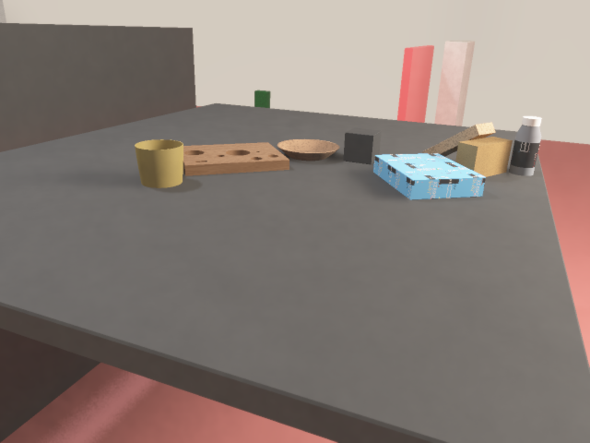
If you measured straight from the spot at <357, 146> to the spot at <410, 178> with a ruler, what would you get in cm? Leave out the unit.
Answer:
21.6
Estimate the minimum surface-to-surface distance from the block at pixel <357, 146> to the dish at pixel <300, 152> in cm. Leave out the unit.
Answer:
1.2
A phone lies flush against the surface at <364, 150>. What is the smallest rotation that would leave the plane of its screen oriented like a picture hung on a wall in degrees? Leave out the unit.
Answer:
0
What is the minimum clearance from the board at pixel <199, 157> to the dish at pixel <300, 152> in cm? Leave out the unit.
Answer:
0.6
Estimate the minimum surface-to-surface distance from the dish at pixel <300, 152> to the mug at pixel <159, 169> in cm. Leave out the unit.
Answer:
20.5
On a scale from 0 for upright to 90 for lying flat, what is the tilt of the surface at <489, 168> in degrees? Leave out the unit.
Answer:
0
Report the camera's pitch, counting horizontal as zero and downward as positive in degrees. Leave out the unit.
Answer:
22
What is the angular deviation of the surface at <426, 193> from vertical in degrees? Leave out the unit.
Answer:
0
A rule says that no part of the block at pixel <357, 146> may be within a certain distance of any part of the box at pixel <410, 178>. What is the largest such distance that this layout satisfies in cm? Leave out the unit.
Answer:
5.1
